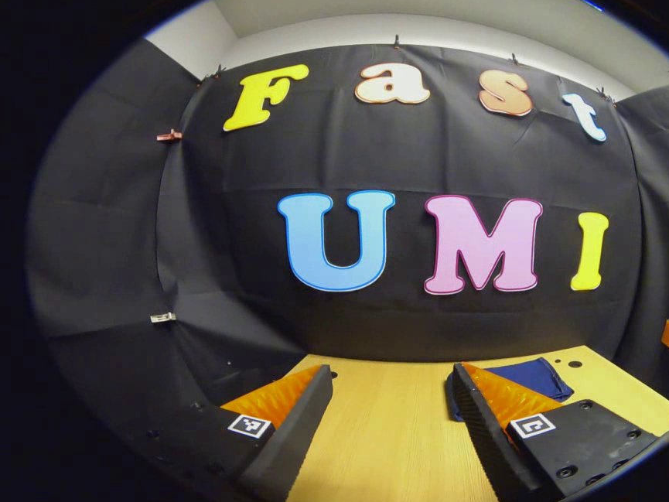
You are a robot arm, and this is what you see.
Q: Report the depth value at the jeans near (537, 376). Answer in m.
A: Approx. 0.463 metres
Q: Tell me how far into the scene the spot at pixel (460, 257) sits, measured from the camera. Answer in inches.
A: Approx. 25.8 inches
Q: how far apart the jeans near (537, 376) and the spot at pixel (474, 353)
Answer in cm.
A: Approx. 25.6 centimetres
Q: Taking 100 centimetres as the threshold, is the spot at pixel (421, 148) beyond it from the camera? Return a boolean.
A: False
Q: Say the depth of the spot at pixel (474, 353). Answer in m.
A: Approx. 0.689 metres
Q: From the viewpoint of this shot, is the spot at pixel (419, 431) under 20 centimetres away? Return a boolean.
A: False
